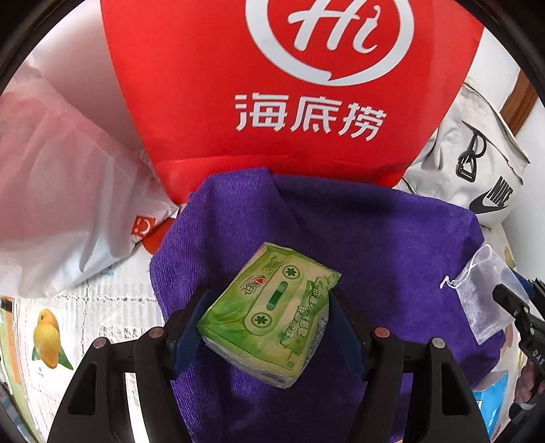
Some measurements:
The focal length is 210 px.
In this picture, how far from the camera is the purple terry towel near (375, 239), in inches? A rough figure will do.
7

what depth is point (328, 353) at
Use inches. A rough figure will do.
5

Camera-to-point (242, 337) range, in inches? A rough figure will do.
3

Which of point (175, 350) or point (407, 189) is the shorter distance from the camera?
point (175, 350)

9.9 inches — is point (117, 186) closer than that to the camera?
yes

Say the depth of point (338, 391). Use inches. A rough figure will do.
5

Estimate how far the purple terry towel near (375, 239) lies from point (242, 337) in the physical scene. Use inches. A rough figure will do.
6

